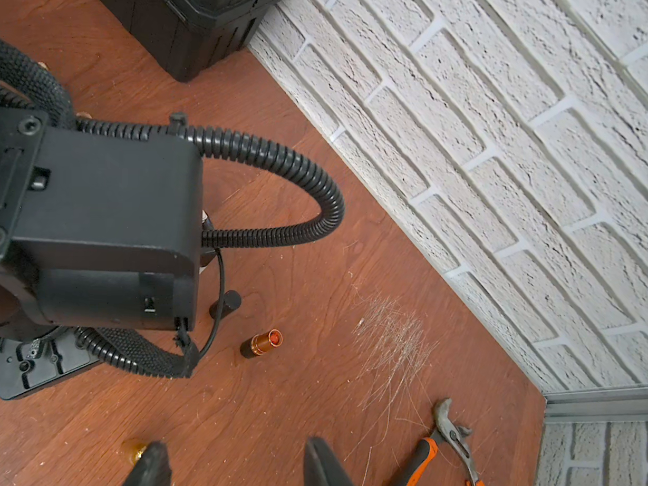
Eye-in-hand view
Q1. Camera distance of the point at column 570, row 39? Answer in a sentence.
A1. I'd estimate 0.479 meters.

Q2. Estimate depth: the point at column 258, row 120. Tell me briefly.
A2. About 0.549 meters.

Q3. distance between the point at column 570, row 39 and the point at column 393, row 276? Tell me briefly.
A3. Roughly 0.327 meters.

